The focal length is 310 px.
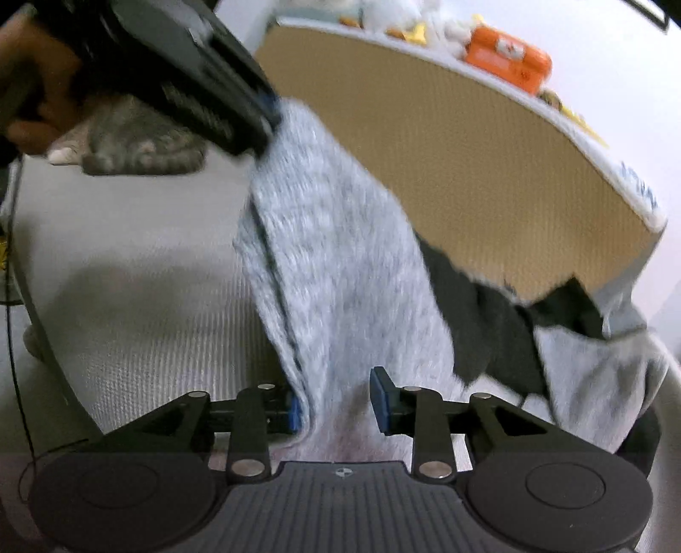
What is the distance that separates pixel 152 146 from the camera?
40.9 centimetres

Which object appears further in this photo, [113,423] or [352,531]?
[113,423]

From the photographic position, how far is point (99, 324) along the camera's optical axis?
21.8cm

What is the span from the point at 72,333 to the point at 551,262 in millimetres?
781

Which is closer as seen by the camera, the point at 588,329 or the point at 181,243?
the point at 181,243

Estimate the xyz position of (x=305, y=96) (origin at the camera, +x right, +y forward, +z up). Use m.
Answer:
(-0.088, 0.665, 0.511)

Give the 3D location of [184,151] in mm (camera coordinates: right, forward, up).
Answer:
(-270, 456, 261)

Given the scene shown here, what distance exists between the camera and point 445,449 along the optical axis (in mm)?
67

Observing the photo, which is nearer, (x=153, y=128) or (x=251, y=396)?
(x=251, y=396)

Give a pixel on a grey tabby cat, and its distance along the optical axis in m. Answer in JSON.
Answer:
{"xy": [141, 145], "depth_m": 0.395}

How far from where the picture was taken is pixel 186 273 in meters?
0.31

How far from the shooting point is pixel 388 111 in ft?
2.01

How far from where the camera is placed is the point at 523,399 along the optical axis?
34.2 centimetres

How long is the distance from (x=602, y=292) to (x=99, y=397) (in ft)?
2.81

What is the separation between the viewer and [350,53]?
60.0 cm

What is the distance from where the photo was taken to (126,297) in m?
0.25

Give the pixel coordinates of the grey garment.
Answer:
(341, 255)

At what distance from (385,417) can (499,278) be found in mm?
610

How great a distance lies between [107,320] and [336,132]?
0.63 m
